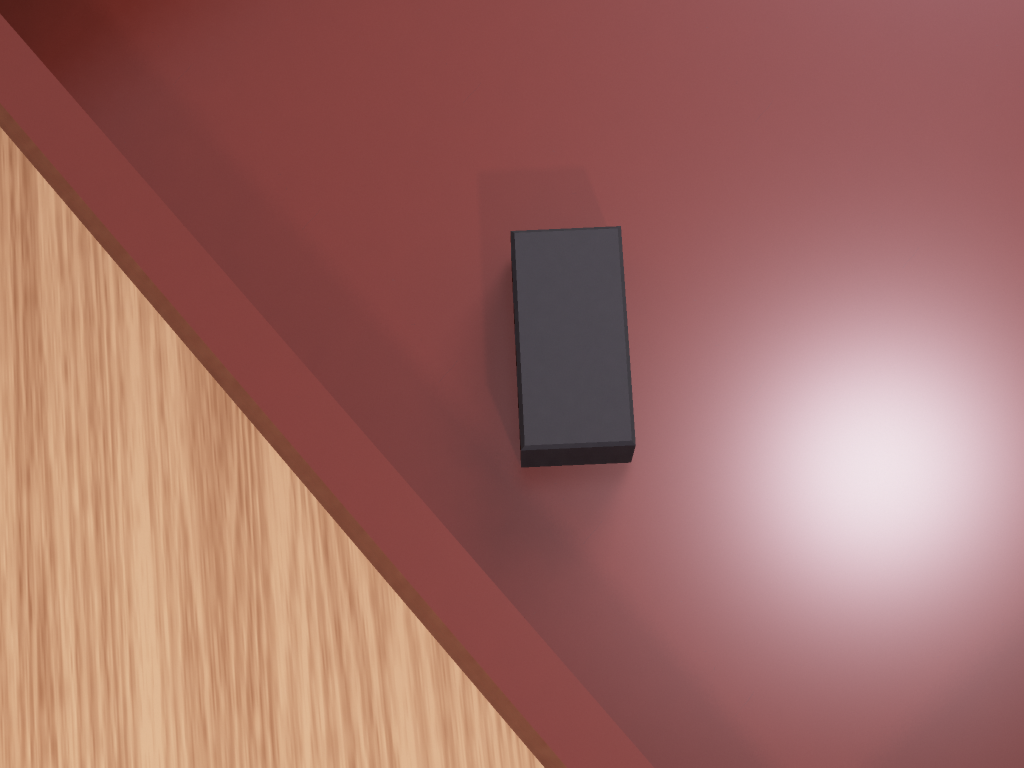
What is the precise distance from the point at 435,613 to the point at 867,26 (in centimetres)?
21.5

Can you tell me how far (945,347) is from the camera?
422 millimetres

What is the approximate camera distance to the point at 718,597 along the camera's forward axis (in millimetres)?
405

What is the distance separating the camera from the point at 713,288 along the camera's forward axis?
0.43m

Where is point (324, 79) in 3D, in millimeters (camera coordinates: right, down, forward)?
(-50, -82, 444)

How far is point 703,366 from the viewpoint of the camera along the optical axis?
1.382 ft

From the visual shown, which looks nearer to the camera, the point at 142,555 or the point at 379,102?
the point at 142,555

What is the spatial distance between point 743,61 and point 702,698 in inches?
6.68

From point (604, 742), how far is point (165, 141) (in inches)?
8.21

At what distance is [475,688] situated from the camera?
402mm

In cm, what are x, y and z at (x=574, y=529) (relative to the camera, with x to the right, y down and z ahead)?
(1.5, 3.6, 41.0)

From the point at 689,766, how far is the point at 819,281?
0.13 metres

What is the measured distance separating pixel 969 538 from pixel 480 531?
121 mm

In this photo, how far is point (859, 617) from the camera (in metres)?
0.40

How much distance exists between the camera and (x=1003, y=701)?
398 millimetres

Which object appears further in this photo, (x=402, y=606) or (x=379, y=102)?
(x=379, y=102)

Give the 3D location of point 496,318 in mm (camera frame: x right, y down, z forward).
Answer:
(-4, -17, 425)

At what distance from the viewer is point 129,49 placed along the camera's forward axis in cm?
44.7

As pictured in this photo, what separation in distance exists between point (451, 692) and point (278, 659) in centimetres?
4.3

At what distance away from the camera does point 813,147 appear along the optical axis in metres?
0.44
